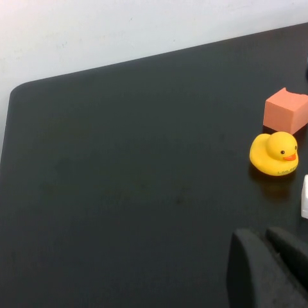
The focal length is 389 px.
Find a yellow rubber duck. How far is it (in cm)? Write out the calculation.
Location: (274, 155)
Opposite edges: (274, 133), (274, 174)
Size in the image = 174 - 133 = 41 px
Physical size ≈ 4.6 cm
Depth = focal length · physical size / size in the image = 389 · 4.6 / 41 = 43.6 cm
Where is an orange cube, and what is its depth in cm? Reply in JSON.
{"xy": [287, 111], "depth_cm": 47.8}
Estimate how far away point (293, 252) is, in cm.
9.8
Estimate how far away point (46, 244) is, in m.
0.420
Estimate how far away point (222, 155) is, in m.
0.485
